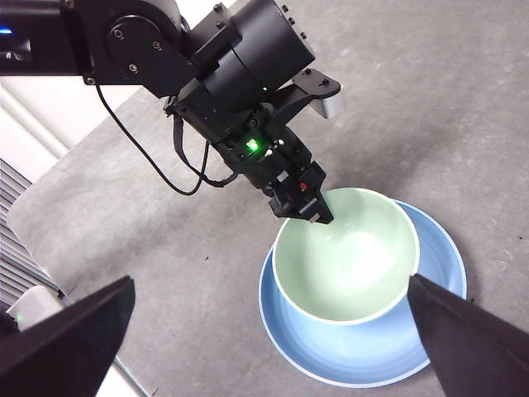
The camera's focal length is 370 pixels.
sideways move to the bowl located at column 347, row 257: 3.1 inches right.
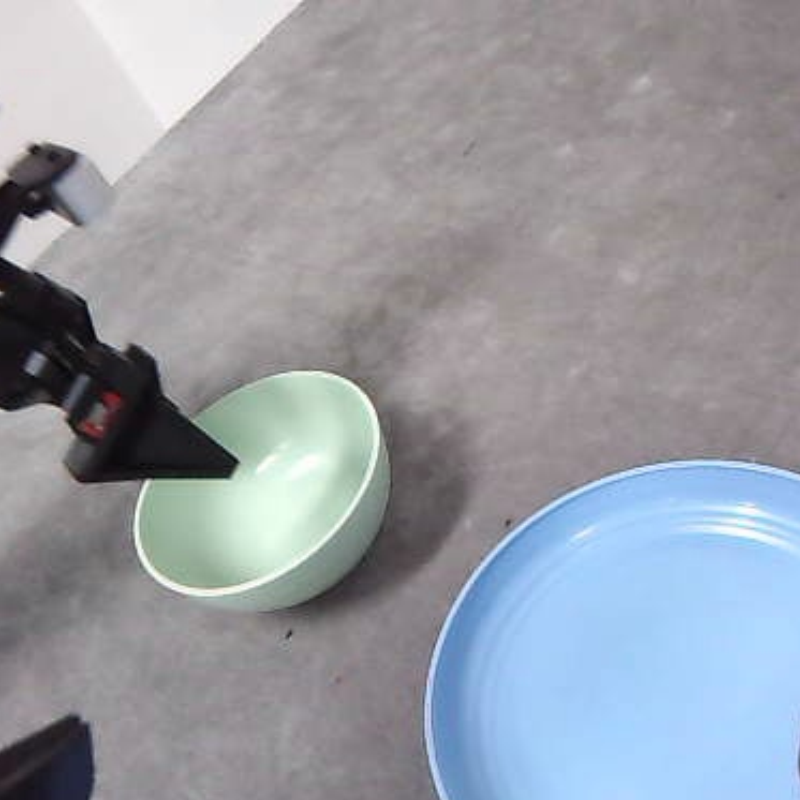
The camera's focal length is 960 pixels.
sideways move to the plate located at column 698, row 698: 3.8 inches right.
